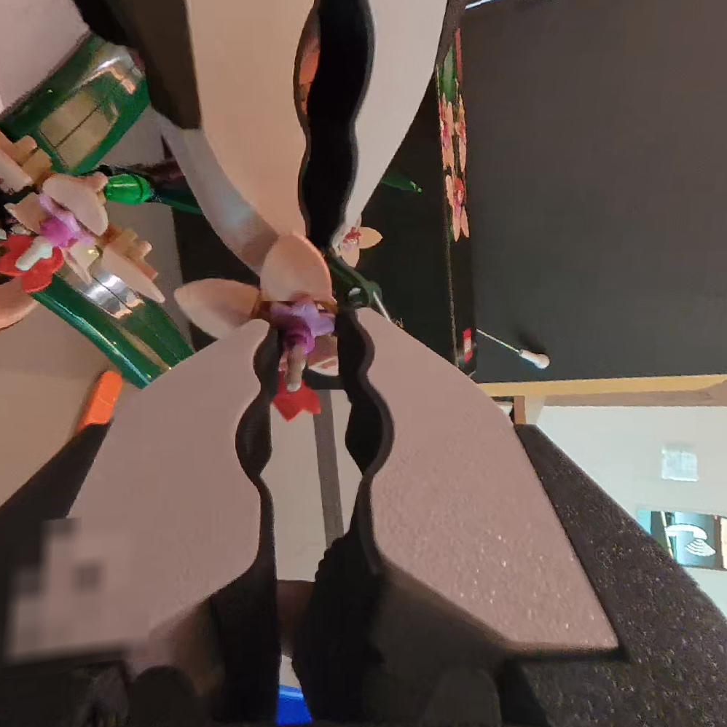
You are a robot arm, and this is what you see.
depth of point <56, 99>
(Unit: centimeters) 18.1
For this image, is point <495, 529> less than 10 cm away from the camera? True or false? true
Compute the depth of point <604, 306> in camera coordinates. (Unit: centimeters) 44.2
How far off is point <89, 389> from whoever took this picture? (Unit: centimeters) 32.7
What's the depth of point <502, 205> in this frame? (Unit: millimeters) 439
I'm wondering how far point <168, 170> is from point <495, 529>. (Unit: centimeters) 16.8
